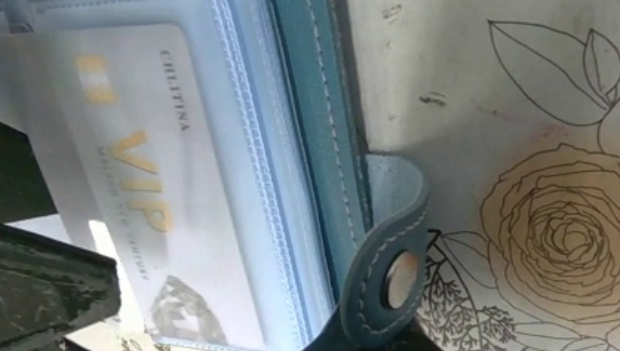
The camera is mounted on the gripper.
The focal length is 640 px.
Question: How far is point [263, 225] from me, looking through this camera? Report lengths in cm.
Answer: 14.8 cm, roughly.

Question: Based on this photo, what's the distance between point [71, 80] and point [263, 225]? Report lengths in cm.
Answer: 5.8 cm or so.

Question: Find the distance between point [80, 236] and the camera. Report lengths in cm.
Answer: Roughly 18.6 cm from the viewpoint.

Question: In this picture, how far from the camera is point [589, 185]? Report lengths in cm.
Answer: Looks like 11.4 cm.

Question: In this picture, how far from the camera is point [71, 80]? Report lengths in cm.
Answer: Roughly 15.9 cm from the viewpoint.

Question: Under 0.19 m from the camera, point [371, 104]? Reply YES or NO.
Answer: YES.

